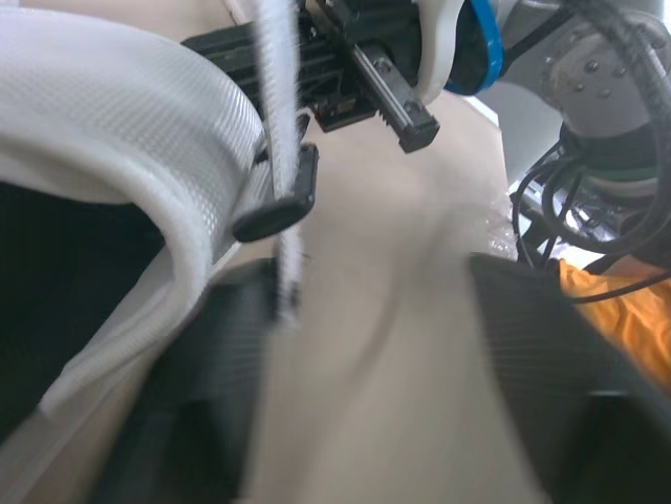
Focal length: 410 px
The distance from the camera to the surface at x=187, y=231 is 6.5 centimetres.
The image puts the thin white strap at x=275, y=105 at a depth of 8.1 centimetres.
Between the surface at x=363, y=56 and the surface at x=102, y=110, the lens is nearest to the surface at x=102, y=110.
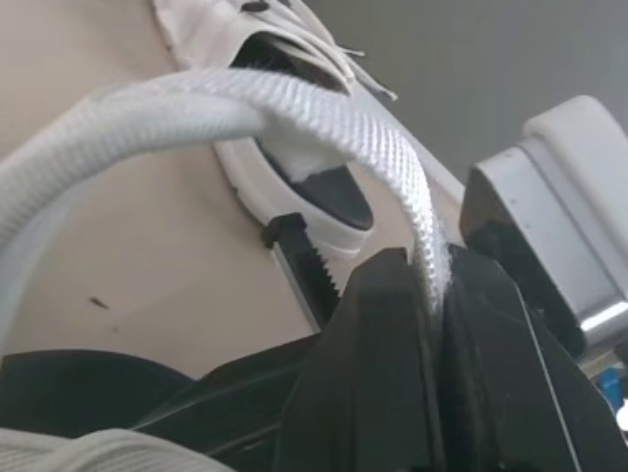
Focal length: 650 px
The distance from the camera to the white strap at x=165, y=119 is 6.4 centimetres.
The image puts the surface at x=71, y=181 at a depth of 6.3 centimetres.
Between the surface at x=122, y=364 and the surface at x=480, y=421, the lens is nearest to the surface at x=480, y=421.
